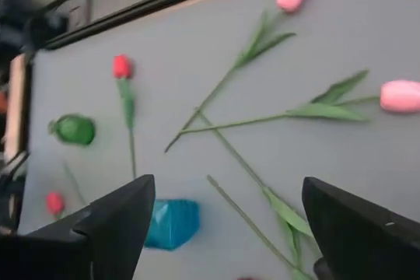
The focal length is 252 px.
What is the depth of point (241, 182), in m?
0.382
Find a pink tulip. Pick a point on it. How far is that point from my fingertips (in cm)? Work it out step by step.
Where the fingertips would meet: pixel (231, 184), depth ≈ 10.9 cm
Pink tulip: pixel (406, 95), depth ≈ 27.5 cm
Ahead = object depth - fingertip depth = 27.5 - 10.9 = 16.6 cm
Right of the fingertips ≈ 21.0 cm
Down from the fingertips ≈ -6.9 cm
Straight-line distance = √(ahead² + right² + down²) = √(16.6² + 21.0² + (-6.9)²) = 27.6 cm
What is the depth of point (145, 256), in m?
0.458
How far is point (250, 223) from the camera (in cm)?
36.9
